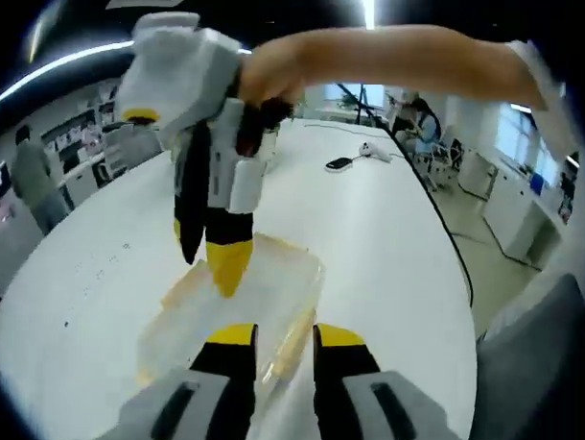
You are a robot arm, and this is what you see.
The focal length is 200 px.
The image puts the point at (164, 84) at a depth of 0.072 m.
The image puts the point at (162, 119) at a depth of 0.094 m.
The image puts the white table near (386, 242) at a depth of 0.315 m.
The image puts the point at (255, 97) at a depth of 0.109 m.
The image puts the point at (320, 229) at a depth of 0.345 m.
The image puts the point at (398, 200) at a depth of 0.438 m.
Of the point at (389, 240) and the point at (398, 318), nearest the camera position is the point at (398, 318).
